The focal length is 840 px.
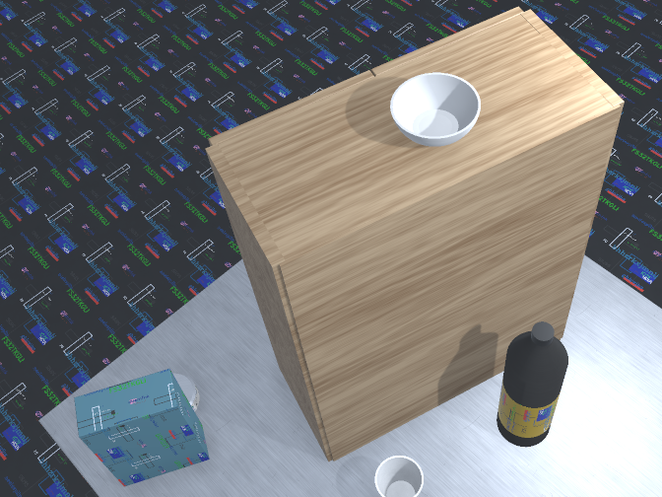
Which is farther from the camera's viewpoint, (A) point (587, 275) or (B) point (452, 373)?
(A) point (587, 275)

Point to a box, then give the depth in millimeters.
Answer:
(141,427), 1255 millimeters

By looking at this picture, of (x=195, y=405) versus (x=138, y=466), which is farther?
(x=195, y=405)

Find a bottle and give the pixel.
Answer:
(531,386)

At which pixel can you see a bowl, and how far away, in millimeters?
(435,108), 1007 millimeters

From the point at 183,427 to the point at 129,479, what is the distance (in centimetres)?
17.3

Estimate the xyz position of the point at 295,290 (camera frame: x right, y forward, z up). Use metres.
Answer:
(-0.041, 0.955, -0.047)

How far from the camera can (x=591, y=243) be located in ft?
7.777

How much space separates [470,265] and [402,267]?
0.124 metres

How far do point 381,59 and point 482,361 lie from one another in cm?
172.1

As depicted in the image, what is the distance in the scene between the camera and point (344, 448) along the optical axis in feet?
4.482

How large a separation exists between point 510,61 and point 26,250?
190.8 centimetres

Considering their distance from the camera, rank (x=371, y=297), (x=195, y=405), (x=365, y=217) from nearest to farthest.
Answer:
1. (x=365, y=217)
2. (x=371, y=297)
3. (x=195, y=405)

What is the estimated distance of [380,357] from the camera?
118.3 cm

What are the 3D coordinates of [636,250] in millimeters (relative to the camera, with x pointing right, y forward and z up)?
(861, 2340, -7)

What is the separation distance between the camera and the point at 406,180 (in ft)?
3.136

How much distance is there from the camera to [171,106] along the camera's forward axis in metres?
2.846

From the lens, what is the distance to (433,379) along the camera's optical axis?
1.329 metres

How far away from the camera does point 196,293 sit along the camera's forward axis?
2.410 metres

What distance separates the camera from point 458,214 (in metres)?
0.998
